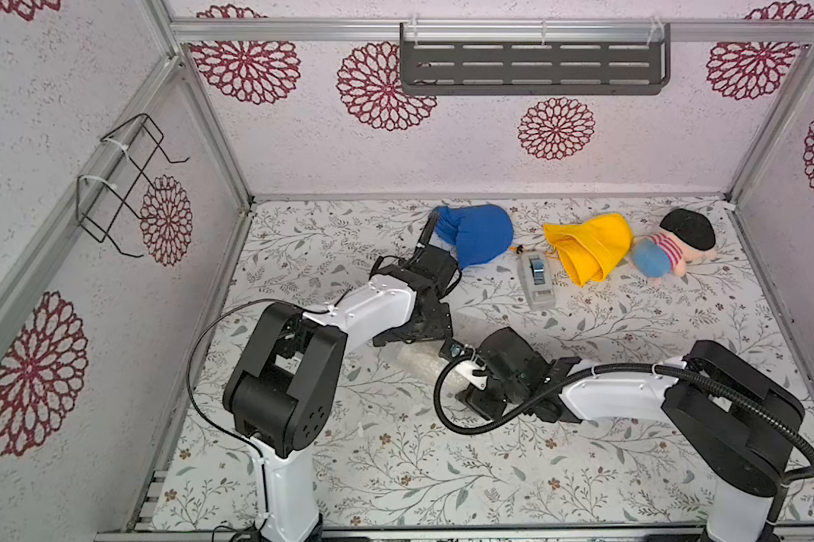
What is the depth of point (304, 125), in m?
1.123
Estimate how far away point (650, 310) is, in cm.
103.8
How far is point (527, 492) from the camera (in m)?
0.823
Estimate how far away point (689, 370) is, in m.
0.532
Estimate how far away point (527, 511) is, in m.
0.809
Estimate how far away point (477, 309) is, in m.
1.046
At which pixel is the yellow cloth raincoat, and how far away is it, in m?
(589, 248), 1.045 m
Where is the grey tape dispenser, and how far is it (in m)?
(537, 265), 1.050 m
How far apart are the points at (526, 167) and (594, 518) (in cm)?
75.0
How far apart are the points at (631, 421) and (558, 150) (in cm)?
61.0
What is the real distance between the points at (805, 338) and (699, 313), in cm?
21.7
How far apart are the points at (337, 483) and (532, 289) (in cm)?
49.3
